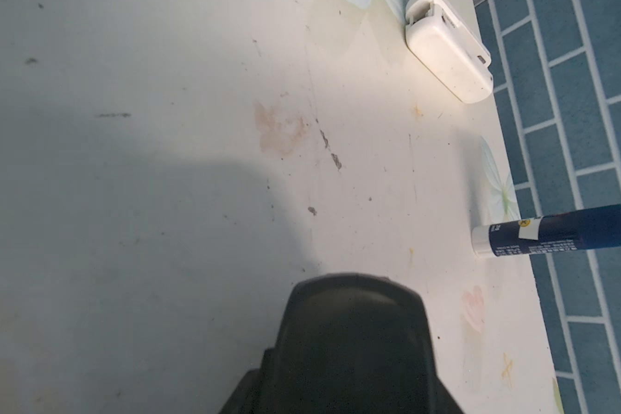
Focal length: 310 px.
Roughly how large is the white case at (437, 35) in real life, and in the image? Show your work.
Actual span ≈ 10.7 cm
Edges: (409, 0), (486, 97)
Span in the image = √((486 - 409)² + (97 - 0)²) = 124 px
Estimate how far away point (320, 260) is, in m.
0.149
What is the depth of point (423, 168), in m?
0.229
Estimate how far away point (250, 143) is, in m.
0.135
